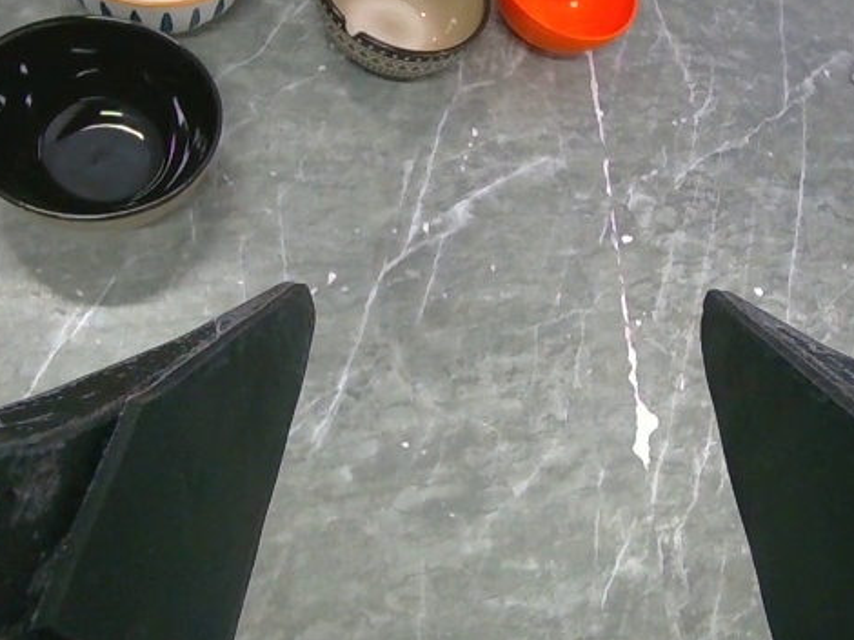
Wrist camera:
Query: Of two statements, 'the black bowl at (86, 117) is left of the centre' and 'the black bowl at (86, 117) is right of the centre', which is false, the first or the second?
Result: The second.
Query: The black bowl at (86, 117) would linger in the frame longest under a pan in which direction, left or right?
Result: Left.
